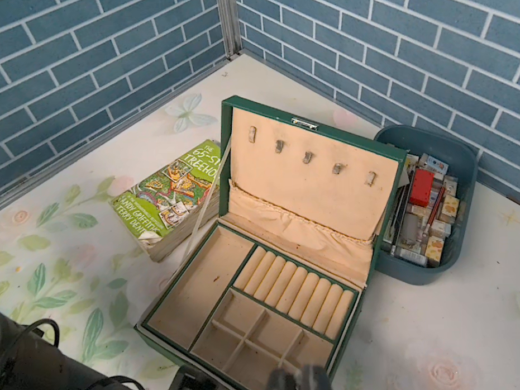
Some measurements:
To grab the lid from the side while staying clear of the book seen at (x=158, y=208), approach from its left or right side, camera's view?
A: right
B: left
A

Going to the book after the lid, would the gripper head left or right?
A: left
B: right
A

